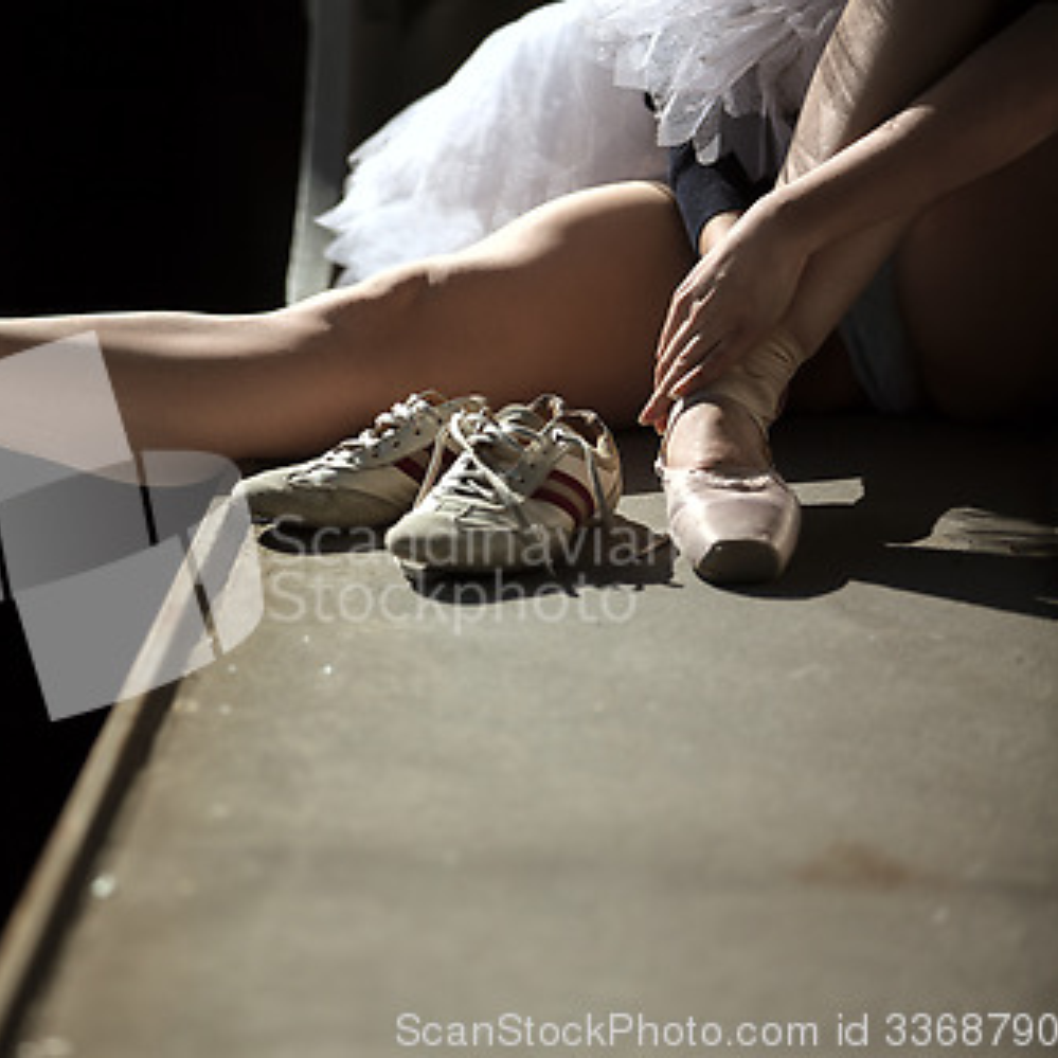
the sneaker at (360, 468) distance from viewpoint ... 5.6 ft
